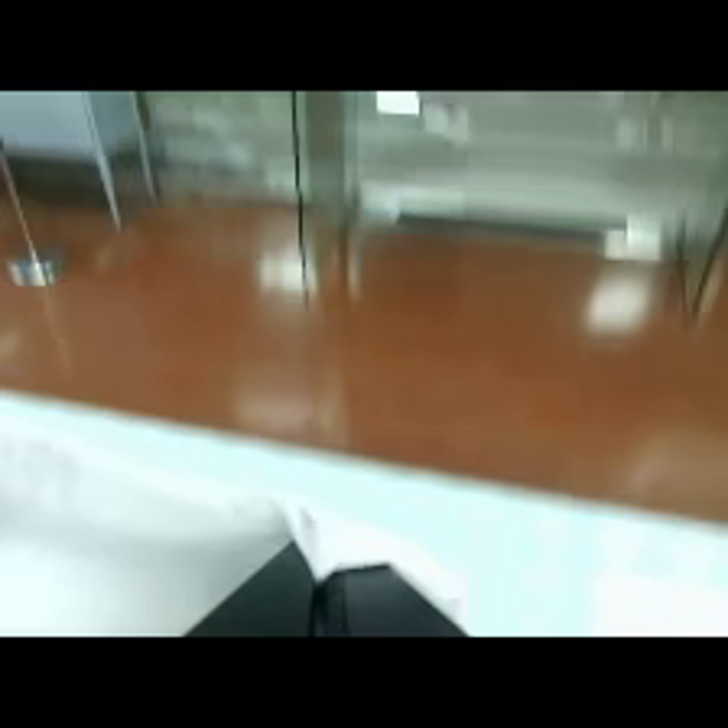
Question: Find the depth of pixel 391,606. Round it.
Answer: 14cm

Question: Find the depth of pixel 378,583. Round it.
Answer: 16cm

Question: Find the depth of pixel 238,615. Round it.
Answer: 14cm

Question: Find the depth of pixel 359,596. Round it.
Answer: 15cm

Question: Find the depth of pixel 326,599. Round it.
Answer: 18cm

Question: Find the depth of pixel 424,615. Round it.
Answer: 14cm

